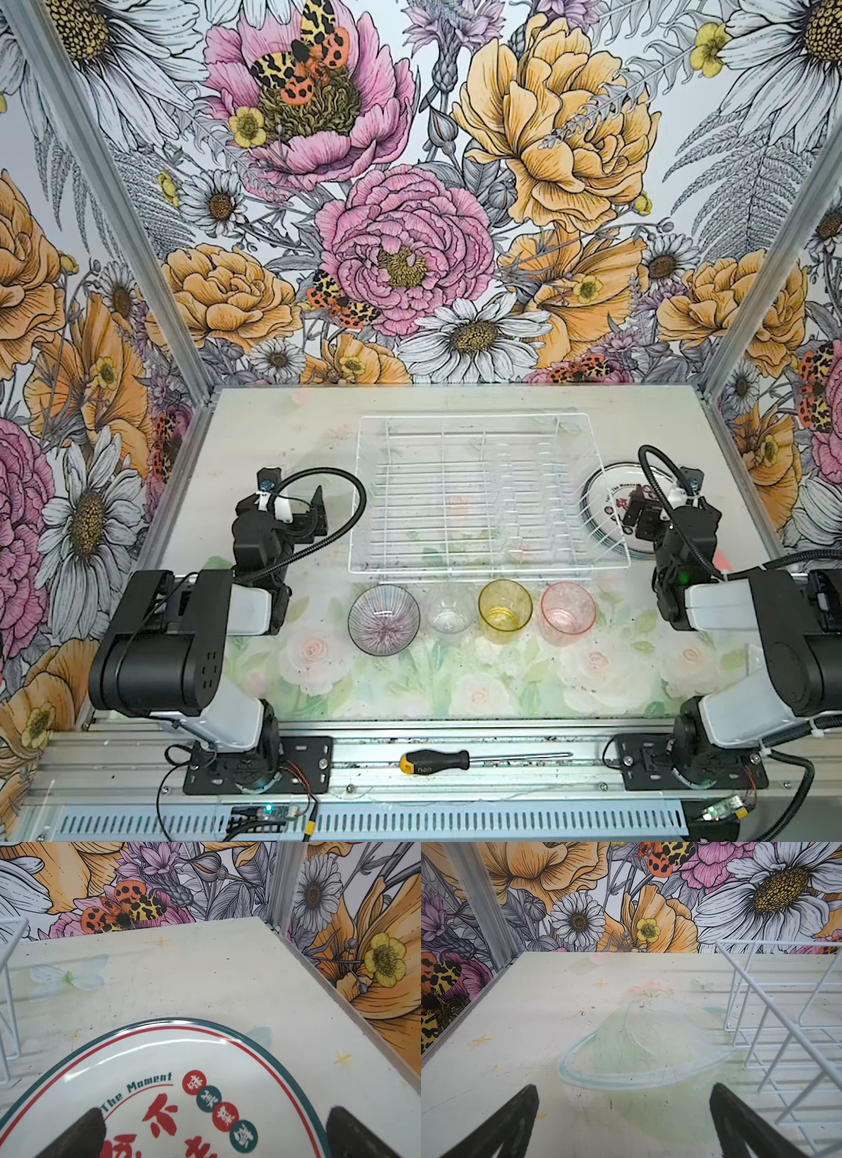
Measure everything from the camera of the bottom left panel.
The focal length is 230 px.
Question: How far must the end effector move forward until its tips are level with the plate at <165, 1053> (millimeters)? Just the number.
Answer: 85

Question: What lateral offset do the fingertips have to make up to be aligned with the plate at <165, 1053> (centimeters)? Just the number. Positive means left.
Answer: 4.0

